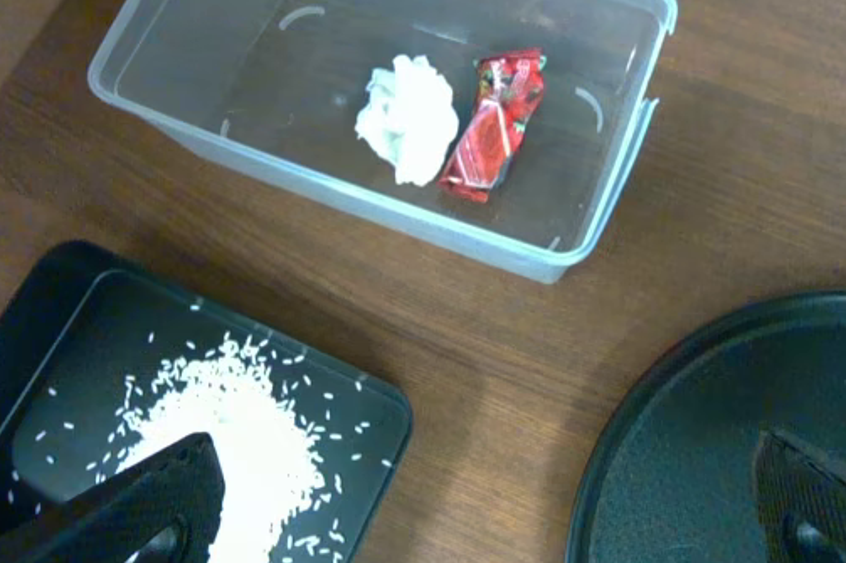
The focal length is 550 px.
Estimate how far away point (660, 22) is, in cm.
32.3
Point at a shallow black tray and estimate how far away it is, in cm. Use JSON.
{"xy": [91, 325], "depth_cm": 37.7}
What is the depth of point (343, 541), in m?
0.34
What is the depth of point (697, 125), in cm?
41.0
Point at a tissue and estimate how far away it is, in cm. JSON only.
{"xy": [409, 121], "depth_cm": 37.3}
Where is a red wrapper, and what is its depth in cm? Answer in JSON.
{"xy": [510, 71], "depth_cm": 39.4}
